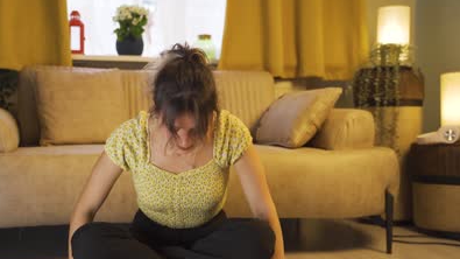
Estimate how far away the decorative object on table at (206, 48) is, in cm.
316.4
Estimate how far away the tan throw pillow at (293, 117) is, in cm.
250.2
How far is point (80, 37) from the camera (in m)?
3.00
